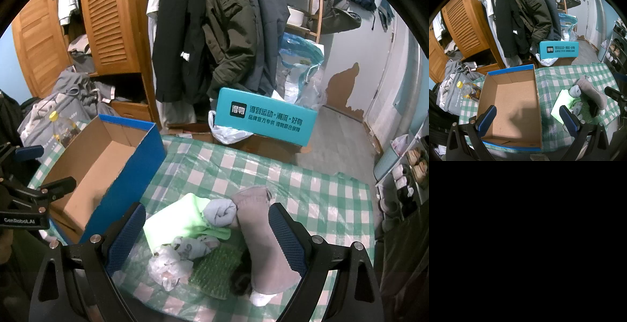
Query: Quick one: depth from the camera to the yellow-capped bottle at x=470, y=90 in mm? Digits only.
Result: 259
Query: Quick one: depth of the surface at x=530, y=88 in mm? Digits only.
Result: 371
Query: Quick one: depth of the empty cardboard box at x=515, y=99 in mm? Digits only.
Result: 352
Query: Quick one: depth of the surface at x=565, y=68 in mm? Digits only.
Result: 392
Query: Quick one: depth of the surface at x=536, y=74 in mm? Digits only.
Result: 397
